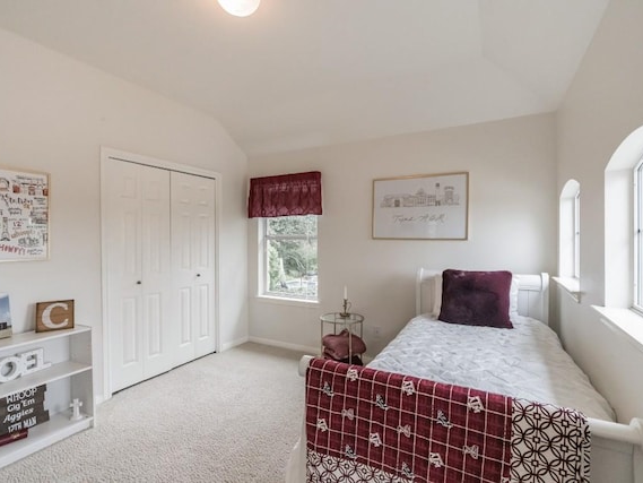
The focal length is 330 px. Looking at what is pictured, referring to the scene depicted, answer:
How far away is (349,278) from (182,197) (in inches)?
76.8

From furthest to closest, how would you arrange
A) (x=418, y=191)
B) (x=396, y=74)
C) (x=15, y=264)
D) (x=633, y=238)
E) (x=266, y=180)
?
(x=266, y=180) → (x=418, y=191) → (x=396, y=74) → (x=15, y=264) → (x=633, y=238)

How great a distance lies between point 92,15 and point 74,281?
1.86 meters

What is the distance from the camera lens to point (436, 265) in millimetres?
3110

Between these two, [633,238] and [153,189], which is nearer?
[633,238]

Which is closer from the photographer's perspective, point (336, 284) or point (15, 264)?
point (15, 264)

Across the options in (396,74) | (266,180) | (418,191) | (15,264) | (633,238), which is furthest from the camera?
(266,180)

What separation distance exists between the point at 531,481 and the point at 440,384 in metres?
0.33

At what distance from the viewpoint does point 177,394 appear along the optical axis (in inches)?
109

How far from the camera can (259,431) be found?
223cm

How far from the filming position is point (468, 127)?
9.77ft

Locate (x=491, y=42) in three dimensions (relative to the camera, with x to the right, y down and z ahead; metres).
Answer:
(1.17, -1.37, 2.24)

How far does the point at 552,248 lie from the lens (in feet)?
8.94

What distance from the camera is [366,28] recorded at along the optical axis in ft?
7.23

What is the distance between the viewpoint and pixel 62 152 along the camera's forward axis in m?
2.44

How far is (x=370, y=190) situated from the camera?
3.43 metres

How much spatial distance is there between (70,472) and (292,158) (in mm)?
3222

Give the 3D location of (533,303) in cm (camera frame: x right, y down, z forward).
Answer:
(175, 51, 267)

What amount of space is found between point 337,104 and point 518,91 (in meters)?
1.54

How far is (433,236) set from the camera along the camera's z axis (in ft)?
10.3

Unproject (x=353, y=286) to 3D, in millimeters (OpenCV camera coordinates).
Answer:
(343, 492, 3531)

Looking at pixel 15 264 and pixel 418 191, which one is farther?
pixel 418 191

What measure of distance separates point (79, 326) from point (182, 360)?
1193 millimetres
